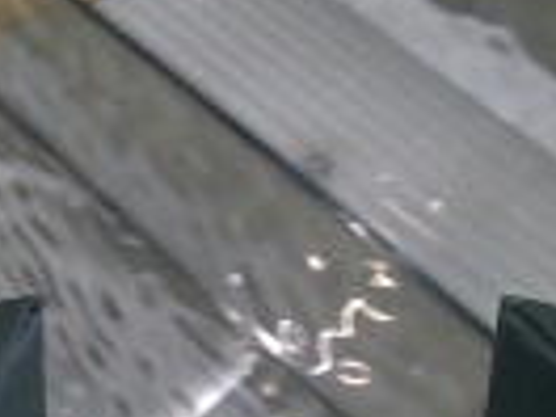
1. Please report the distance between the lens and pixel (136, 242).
Approximately 0.183 metres
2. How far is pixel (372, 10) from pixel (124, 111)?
Approximately 0.161 metres
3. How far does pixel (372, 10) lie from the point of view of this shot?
Approximately 0.365 metres
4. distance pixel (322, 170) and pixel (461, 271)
Approximately 0.056 metres
